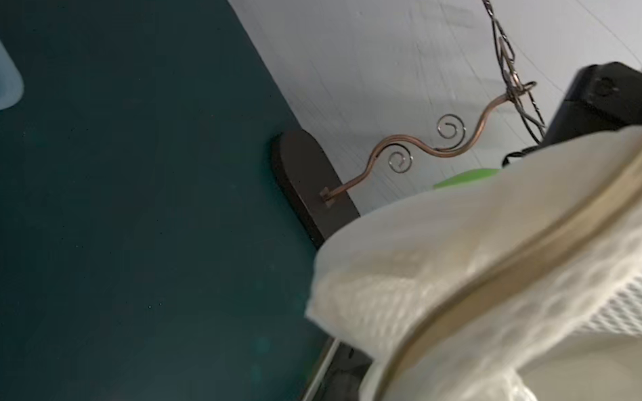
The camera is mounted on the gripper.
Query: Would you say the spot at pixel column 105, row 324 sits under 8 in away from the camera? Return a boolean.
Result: false
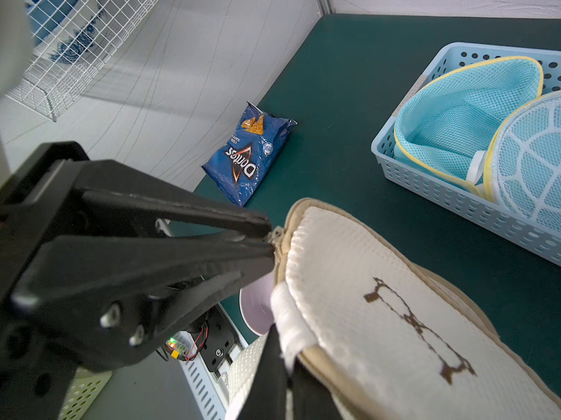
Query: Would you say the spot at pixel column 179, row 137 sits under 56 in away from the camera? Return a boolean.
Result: true
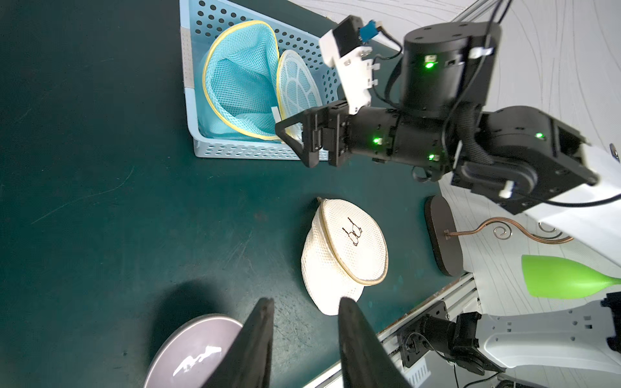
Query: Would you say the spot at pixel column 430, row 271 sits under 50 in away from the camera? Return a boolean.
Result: true
